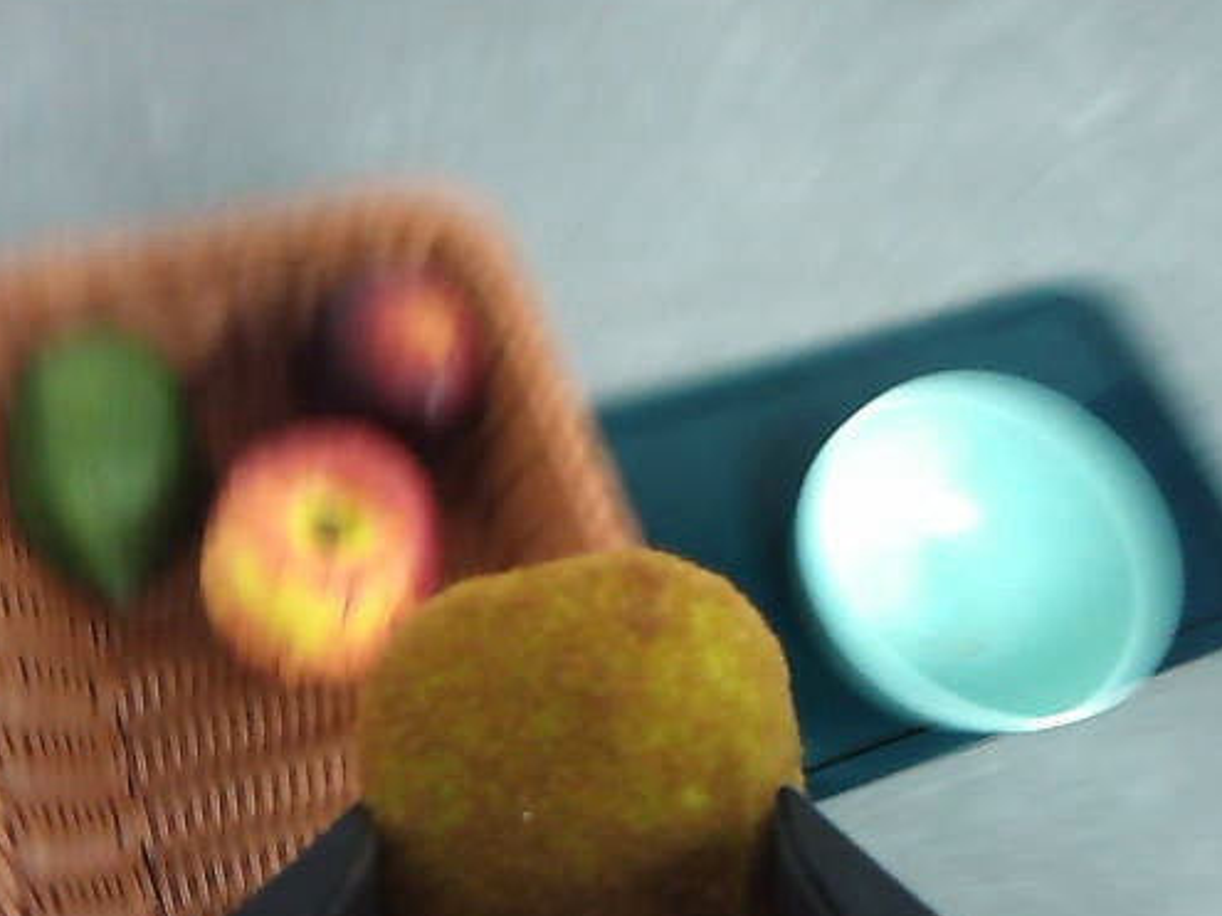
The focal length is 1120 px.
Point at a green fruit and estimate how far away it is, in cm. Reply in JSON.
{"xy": [99, 416], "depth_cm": 32.7}
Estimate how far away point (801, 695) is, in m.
0.398
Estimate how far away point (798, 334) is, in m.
0.455
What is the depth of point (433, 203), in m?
0.374
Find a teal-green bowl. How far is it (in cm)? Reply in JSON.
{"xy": [988, 551], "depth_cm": 41.9}
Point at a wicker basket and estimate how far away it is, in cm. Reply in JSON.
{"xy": [132, 778], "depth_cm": 34.1}
